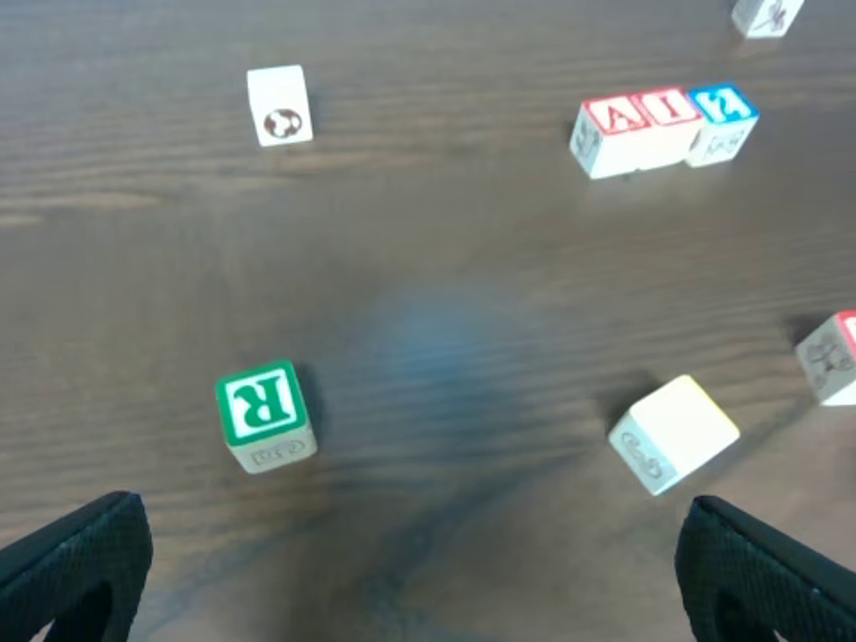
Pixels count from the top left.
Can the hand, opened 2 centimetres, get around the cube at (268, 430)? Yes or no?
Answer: no
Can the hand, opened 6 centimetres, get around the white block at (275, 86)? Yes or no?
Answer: yes
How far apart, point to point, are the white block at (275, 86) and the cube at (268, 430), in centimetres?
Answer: 20.1 centimetres
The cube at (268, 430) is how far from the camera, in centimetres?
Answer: 21.1 centimetres
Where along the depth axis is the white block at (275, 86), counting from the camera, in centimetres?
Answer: 31.8 centimetres
